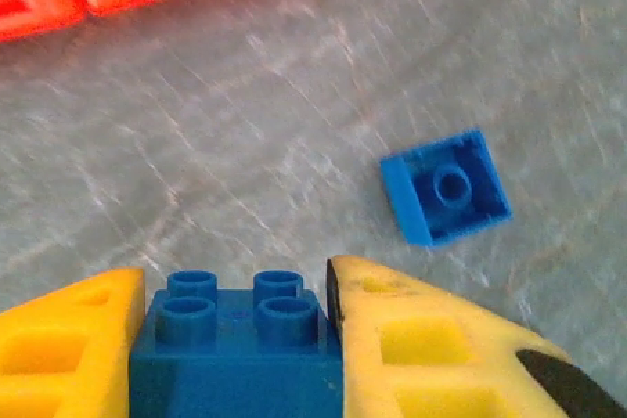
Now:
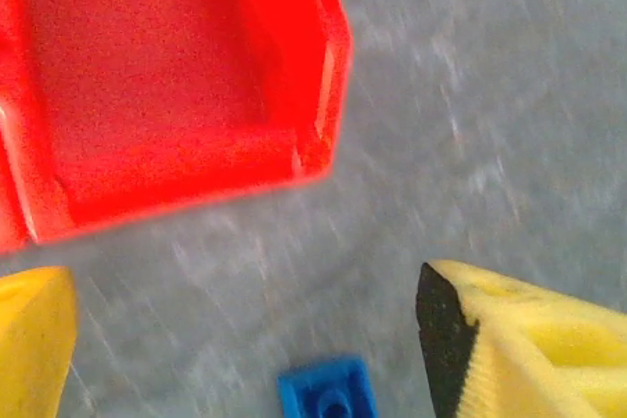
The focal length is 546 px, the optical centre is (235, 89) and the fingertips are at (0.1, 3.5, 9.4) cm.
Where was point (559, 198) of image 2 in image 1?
out of view
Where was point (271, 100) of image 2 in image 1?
out of view
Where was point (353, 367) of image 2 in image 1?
[469, 137]
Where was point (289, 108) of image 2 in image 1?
out of view
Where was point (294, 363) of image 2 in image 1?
[396, 150]
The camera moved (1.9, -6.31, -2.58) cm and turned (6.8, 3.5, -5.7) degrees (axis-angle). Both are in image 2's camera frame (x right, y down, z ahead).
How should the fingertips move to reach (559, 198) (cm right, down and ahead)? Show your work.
Same point in image 1: out of view, so can't triangulate
Depth by eye ≈ 28.5 cm
Right of the camera ≈ 17.1 cm
Down from the camera ≈ 5.7 cm
Offset = (right, down, depth) − fingertips = (17.1, 5.7, 28.5) − (0.1, 3.5, 9.4) = (17.0, 2.2, 19.1) cm
Would closing now pinch that exact spot? no
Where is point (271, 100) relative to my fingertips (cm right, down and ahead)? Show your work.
Same point in image 1: out of view, so can't triangulate
Depth by eye ≈ 24.9 cm
Right of the camera = (x − centre x) × depth / focal length = (271 − 235) × 24.9 / 546 = 1.6 cm
Down from the camera = (y − centre y) × depth / focal length = (100 − 89) × 24.9 / 546 = 0.5 cm
Offset = (right, down, depth) − fingertips = (1.6, 0.5, 24.9) − (0.1, 3.5, 9.4) = (1.5, -3.0, 15.5) cm
Would closing now pinch that exact spot? no
